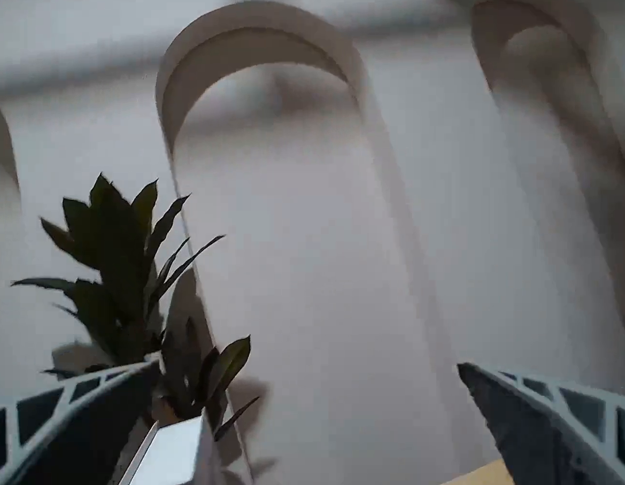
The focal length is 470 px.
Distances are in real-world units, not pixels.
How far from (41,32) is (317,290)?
1.364 m

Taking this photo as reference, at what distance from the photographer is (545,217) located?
6.636ft

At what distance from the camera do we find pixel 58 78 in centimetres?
152.8

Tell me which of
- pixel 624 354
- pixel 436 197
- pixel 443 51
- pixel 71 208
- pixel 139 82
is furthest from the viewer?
pixel 624 354

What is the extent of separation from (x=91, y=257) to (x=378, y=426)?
1.180 m

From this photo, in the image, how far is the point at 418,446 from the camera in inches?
68.58

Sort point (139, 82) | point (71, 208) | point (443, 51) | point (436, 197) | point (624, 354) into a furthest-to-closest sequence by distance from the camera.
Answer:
1. point (624, 354)
2. point (443, 51)
3. point (436, 197)
4. point (139, 82)
5. point (71, 208)

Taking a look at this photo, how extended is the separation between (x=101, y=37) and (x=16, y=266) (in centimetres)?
85.8

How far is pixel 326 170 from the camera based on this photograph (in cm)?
186.3

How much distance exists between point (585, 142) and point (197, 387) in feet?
6.676

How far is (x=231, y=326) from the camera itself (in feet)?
5.572

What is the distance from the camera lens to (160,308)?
1471 millimetres

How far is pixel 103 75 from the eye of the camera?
1560 millimetres

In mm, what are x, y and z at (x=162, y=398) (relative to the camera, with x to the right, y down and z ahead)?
(-432, 447, 1319)

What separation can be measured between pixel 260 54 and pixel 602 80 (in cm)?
166.0

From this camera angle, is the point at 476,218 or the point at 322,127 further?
the point at 322,127

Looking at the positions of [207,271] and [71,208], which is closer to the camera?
[71,208]

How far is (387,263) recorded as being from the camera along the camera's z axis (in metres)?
1.841

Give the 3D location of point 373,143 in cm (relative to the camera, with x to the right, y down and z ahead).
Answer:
(24.5, -39.8, 187.7)

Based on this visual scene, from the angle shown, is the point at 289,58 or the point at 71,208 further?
the point at 289,58

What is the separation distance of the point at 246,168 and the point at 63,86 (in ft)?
2.296

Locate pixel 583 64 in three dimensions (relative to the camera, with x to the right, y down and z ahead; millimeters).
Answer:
(1374, -898, 2217)

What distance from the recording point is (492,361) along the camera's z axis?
5.428ft
